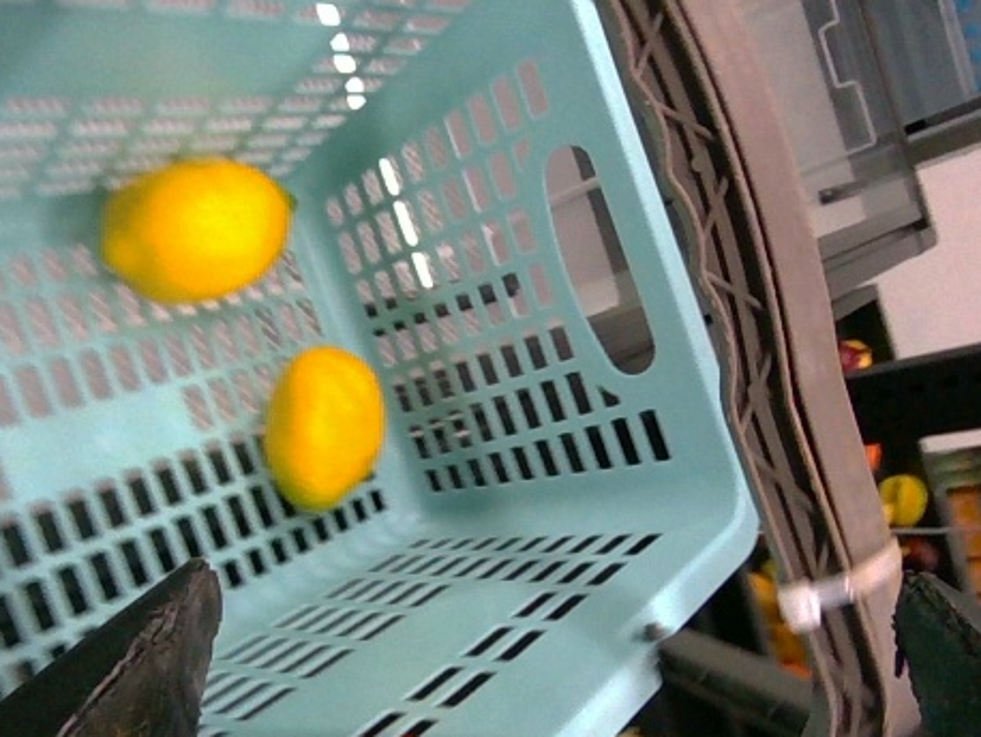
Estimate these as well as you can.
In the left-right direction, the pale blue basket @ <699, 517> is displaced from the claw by 9 cm to the right.
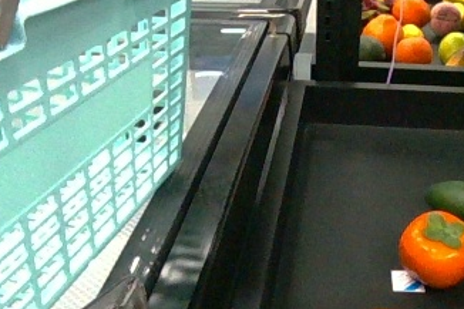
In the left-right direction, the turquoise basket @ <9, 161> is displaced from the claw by 17 cm to the left.
